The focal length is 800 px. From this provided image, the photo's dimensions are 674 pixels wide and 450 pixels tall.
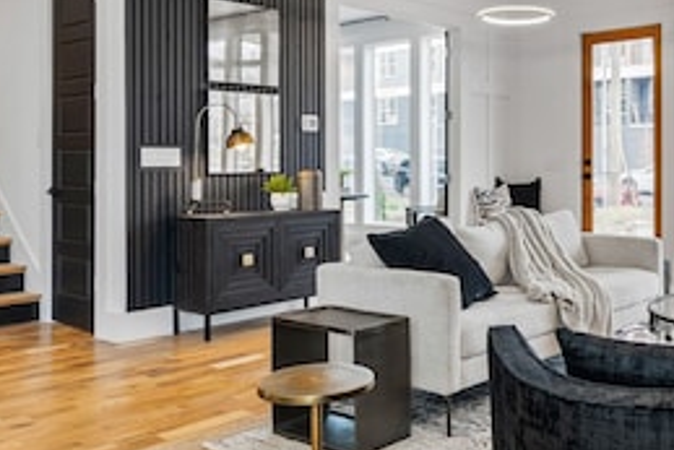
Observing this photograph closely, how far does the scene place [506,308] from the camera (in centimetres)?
362

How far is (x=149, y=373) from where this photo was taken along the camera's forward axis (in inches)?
182

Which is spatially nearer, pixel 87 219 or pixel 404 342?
pixel 404 342

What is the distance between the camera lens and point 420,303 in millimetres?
3296

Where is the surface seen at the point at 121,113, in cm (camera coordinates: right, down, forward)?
(-129, -72, 535)

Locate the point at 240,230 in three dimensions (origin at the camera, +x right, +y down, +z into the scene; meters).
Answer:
(-0.57, 0.02, 5.36)

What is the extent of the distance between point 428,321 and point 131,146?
9.23ft

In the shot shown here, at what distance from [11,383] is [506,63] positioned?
17.0ft

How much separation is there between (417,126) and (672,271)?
11.6ft

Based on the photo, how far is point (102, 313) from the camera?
5.47 metres

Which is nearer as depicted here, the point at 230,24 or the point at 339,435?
the point at 339,435

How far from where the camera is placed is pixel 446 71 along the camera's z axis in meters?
7.63

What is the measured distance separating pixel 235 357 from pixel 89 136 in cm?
180

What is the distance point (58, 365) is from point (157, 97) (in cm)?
174

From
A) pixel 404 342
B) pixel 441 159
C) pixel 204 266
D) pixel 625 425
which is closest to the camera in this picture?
pixel 625 425

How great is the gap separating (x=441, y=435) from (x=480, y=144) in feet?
15.7

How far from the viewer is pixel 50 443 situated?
3579mm

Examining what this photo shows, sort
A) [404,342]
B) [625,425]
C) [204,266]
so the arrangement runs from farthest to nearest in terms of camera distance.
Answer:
[204,266] → [404,342] → [625,425]

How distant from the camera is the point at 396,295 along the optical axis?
3370 mm

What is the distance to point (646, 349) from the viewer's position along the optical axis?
1.51 metres

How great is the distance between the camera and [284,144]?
607 cm

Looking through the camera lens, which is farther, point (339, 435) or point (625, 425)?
point (339, 435)

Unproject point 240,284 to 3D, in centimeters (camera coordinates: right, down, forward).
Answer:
(-57, 37, 539)
